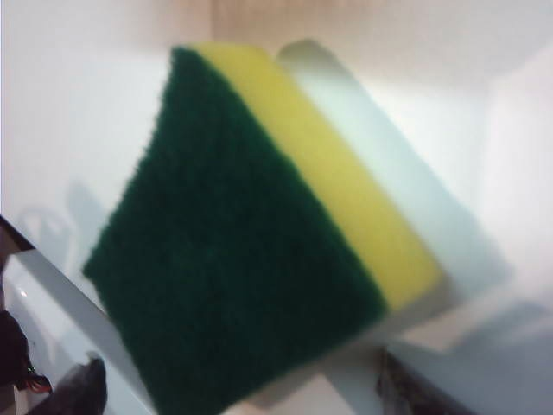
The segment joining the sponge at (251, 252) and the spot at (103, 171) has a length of 0.13 m.
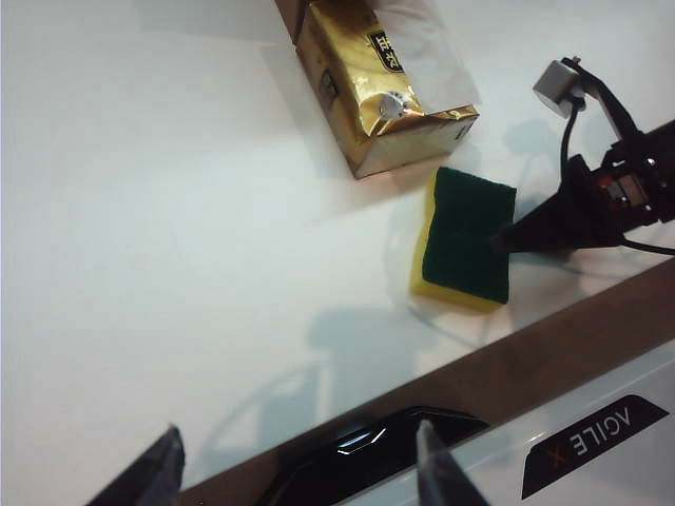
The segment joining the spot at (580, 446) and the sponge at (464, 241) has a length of 0.17 m.
